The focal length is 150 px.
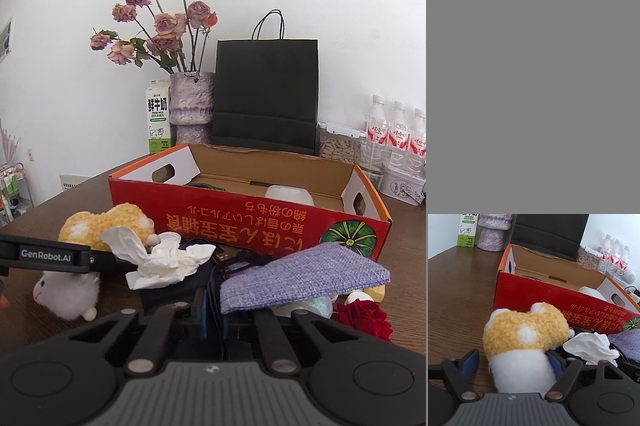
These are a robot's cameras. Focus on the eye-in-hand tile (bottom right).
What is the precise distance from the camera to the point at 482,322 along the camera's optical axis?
207 millimetres

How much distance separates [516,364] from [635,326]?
292mm

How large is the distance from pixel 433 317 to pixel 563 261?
366 millimetres

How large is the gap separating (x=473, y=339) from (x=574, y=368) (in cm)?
13.6

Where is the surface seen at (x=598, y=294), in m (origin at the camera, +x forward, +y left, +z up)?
(0.331, -0.160, 0.059)

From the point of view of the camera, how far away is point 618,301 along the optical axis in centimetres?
36.7

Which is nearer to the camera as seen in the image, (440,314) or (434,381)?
(434,381)

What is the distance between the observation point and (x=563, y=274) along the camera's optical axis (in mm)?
430

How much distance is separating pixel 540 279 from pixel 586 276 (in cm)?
15.7

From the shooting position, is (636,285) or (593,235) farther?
(636,285)

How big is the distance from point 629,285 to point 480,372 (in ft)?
2.68

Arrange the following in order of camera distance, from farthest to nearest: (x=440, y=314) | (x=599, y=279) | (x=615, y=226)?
(x=615, y=226) > (x=599, y=279) > (x=440, y=314)

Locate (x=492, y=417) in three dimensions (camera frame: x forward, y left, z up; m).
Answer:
(0.045, 0.014, -0.037)

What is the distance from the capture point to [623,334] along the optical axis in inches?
9.27

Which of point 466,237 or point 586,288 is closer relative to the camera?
point 586,288

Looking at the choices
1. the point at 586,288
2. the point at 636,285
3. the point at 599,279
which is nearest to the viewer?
the point at 586,288

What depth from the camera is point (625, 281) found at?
2.135ft

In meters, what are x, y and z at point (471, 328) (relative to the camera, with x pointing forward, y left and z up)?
(0.190, 0.085, -0.012)

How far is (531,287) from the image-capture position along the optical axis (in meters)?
0.20

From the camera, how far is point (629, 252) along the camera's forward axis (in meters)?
0.60

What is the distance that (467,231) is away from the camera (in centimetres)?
46.2

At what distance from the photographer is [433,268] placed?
295mm

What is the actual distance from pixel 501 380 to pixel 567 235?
0.54 m
